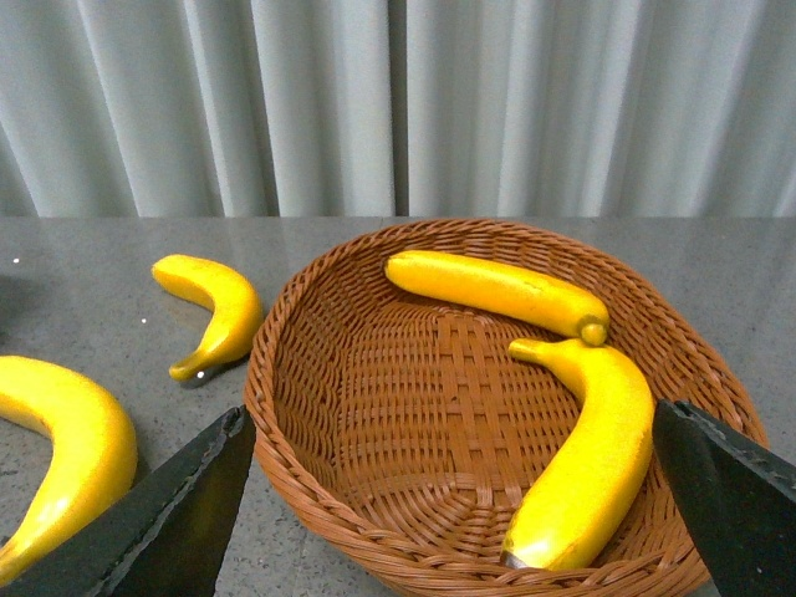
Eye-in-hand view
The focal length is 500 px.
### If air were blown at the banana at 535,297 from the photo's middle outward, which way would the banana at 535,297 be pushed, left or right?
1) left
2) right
2) right

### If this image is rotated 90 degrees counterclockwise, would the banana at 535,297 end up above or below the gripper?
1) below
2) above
2) above

